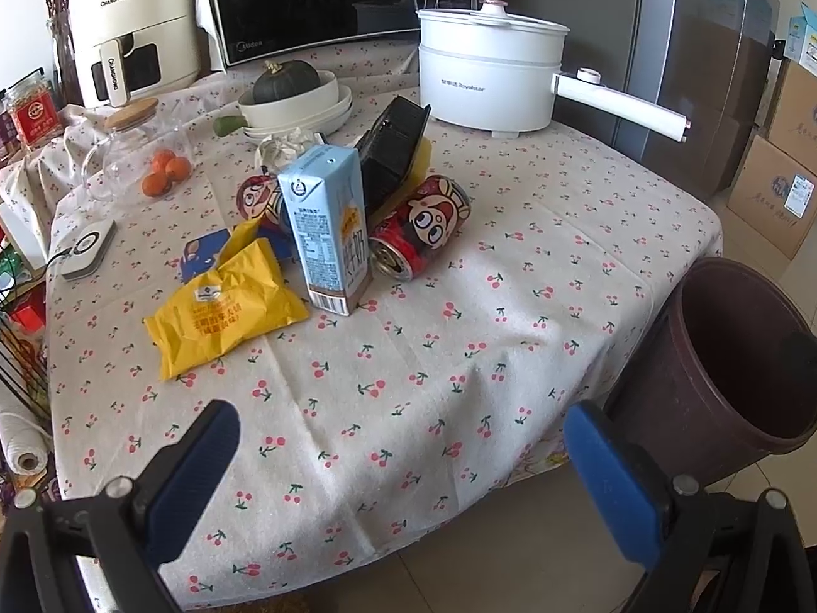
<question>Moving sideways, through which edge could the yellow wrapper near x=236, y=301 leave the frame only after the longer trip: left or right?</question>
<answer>right</answer>
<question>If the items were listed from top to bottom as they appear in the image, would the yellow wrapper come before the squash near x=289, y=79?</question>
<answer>no</answer>
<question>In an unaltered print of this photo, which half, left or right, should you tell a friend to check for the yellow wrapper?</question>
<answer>left</answer>
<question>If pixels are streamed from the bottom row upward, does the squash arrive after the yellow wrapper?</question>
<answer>yes</answer>
